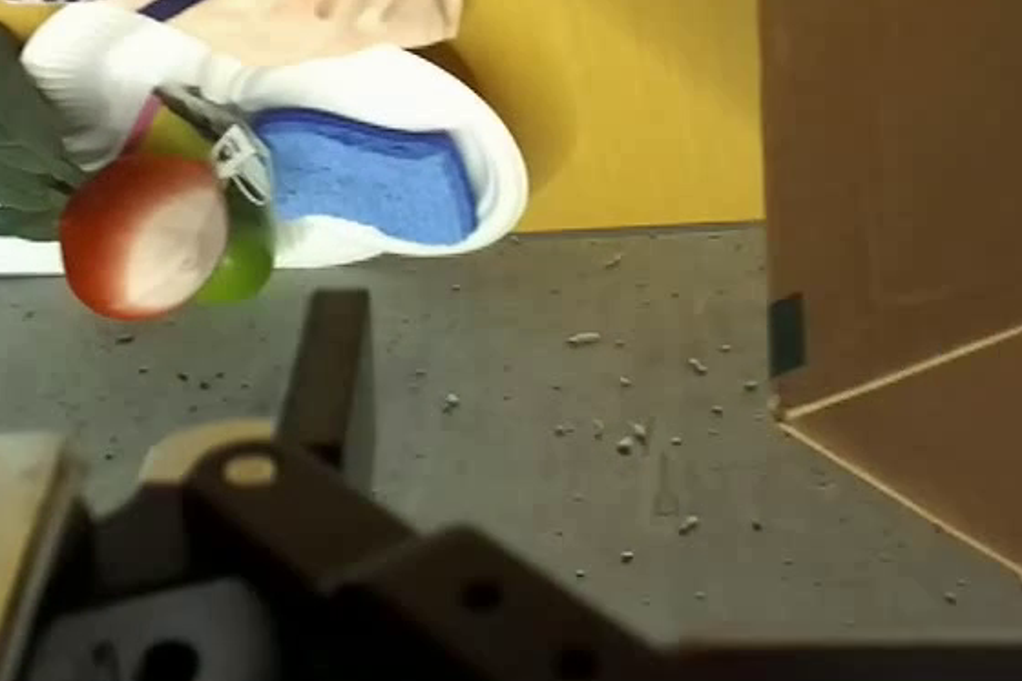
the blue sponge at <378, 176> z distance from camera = 0.666 metres
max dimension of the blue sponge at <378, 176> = 0.105 metres
